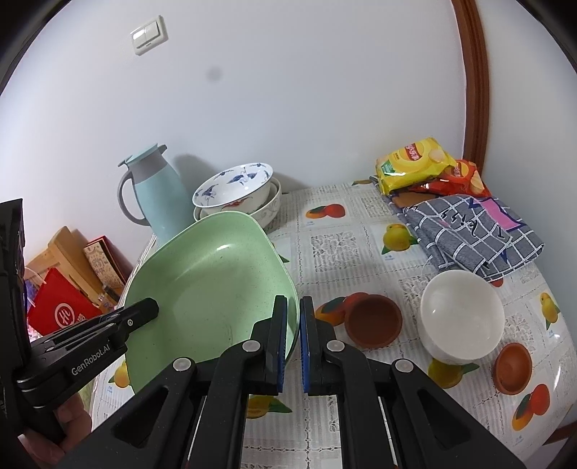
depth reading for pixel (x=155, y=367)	13.2 centimetres
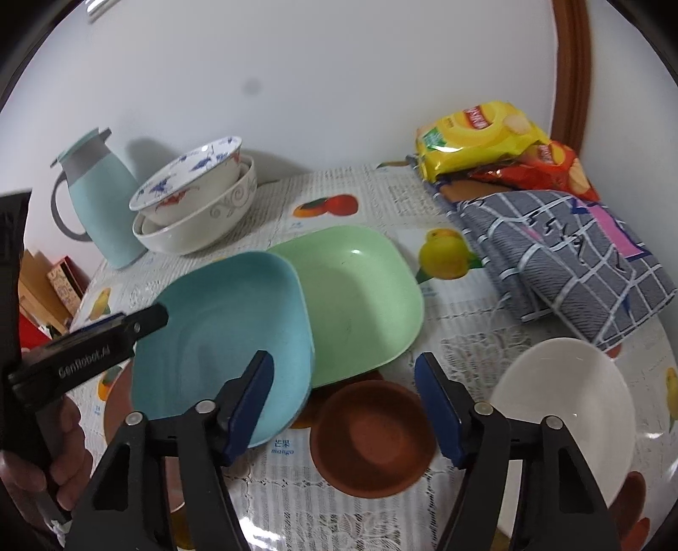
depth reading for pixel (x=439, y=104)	32.9 centimetres
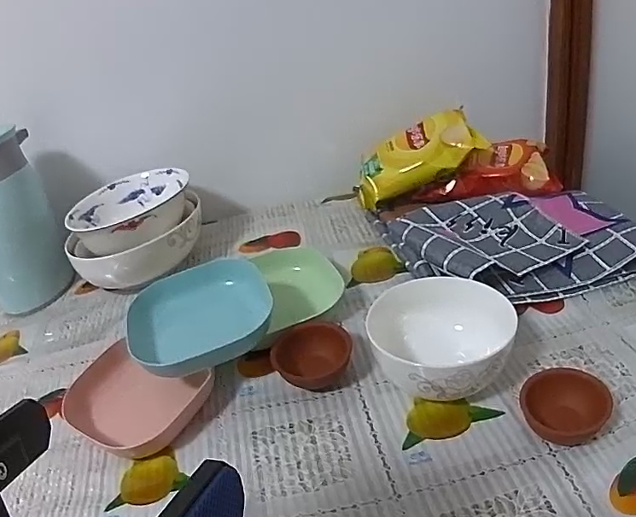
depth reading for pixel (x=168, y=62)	69.9 centimetres
